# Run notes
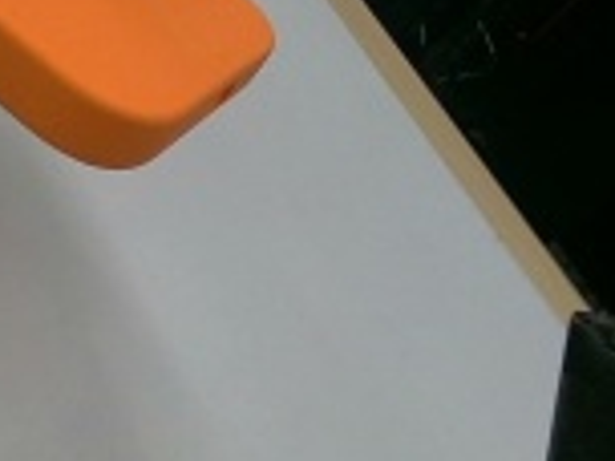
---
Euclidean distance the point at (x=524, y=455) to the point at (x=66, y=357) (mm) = 197
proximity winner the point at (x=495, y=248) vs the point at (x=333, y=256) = point at (x=333, y=256)
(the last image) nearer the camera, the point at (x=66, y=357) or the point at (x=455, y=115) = point at (x=66, y=357)
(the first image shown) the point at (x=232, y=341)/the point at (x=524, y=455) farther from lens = point at (x=524, y=455)
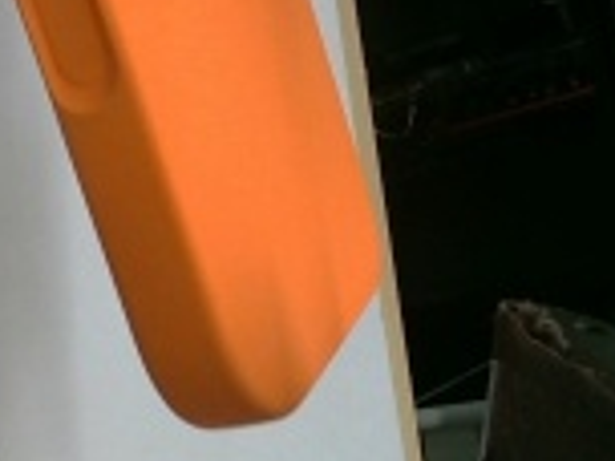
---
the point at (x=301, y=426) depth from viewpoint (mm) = 351
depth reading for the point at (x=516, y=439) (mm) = 97
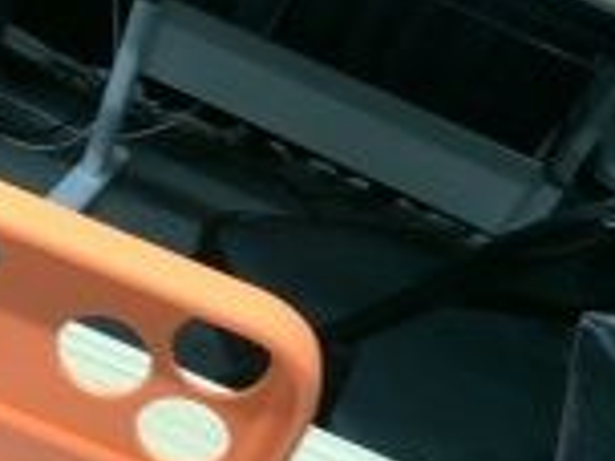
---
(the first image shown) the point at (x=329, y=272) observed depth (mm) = 344
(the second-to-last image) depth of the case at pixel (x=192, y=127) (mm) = 96
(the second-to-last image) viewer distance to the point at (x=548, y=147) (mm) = 2000
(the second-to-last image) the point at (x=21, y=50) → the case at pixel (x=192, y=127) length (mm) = 168
